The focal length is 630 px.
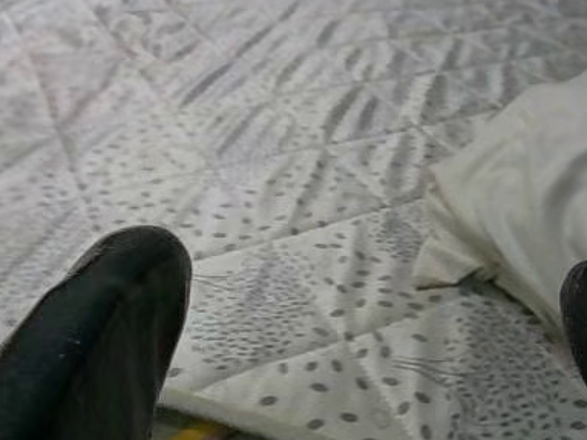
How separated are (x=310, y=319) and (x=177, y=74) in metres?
0.365

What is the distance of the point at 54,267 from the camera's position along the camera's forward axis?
1.314 feet

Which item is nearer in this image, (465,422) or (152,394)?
(152,394)

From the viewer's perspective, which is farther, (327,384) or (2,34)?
(2,34)

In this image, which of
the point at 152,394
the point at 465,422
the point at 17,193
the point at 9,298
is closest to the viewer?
the point at 152,394

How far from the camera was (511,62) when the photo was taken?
68.6cm

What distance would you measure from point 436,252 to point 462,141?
180 millimetres

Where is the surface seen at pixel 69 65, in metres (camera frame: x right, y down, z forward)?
(-0.227, -0.157, 0.653)

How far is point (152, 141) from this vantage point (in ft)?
1.729

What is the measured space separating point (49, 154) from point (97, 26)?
29.2 cm

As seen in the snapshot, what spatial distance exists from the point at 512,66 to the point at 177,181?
40.8 centimetres

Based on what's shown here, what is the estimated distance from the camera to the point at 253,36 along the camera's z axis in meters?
0.728

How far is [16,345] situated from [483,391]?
295 millimetres

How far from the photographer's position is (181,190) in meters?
0.468

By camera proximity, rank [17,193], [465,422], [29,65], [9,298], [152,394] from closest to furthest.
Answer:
[152,394] → [465,422] → [9,298] → [17,193] → [29,65]

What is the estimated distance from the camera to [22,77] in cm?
62.8

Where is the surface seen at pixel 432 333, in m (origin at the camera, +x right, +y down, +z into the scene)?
(0.081, 0.066, 0.355)

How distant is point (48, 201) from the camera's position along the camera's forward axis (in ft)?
1.499

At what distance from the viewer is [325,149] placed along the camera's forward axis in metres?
0.519

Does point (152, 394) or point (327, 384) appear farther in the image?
point (327, 384)

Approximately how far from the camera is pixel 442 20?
0.784 metres

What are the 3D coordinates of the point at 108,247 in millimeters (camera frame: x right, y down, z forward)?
(-26, 4, 91)

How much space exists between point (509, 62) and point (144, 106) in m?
0.399
